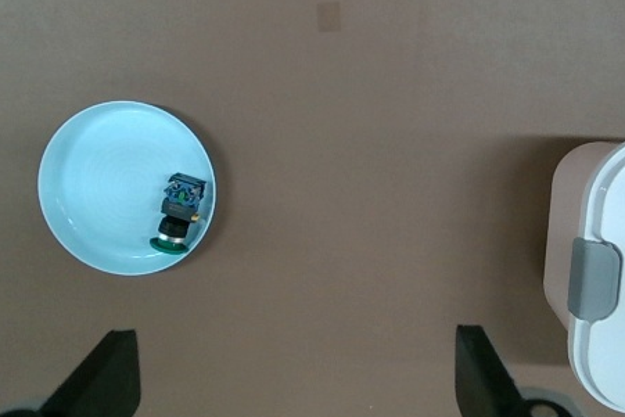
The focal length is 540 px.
Depth estimate for the light blue plate @ (x=110, y=161), please.
A. 27.7 cm B. 13.4 cm C. 6.5 cm D. 57.0 cm
D. 57.0 cm
the light blue plate @ (x=110, y=161) how wide
A. 18.4 cm B. 11.8 cm
A. 18.4 cm
